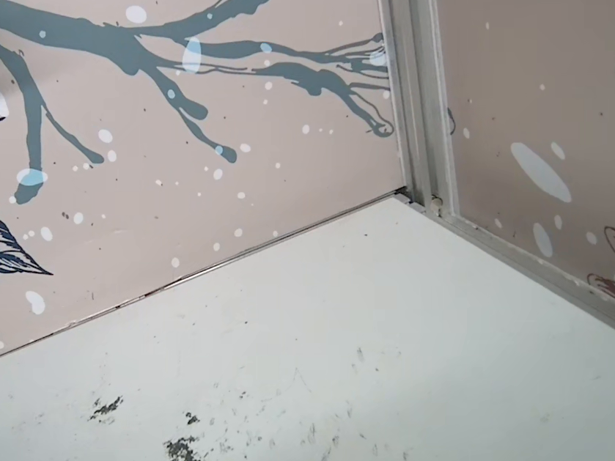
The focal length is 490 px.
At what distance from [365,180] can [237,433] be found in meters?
0.344

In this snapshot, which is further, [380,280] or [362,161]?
[362,161]

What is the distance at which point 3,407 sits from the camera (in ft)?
1.276

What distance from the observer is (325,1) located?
1.694 ft

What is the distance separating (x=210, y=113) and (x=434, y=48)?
0.224 m

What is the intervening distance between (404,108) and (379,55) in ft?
0.195

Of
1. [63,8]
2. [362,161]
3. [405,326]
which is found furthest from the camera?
[362,161]

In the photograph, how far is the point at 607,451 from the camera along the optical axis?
0.947ft

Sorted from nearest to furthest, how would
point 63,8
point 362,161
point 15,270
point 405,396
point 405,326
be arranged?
point 405,396 < point 405,326 < point 63,8 < point 15,270 < point 362,161

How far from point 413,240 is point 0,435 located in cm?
39.7

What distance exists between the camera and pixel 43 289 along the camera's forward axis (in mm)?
499

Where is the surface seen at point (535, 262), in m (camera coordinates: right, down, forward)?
(0.193, 0.028, 0.508)

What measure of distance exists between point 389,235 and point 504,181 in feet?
0.363

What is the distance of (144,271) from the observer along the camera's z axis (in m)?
0.538

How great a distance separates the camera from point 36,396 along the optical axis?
0.392m

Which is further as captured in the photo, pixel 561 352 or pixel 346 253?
pixel 346 253

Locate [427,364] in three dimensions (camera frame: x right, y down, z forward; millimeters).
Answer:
(74, 84, 357)

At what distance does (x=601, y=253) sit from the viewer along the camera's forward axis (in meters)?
0.439

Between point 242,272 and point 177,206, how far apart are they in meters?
0.104

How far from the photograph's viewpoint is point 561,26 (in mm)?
388

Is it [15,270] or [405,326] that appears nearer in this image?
[405,326]

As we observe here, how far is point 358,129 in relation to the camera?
0.577 meters

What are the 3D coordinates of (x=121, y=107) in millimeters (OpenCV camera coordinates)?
(-190, -118, 476)
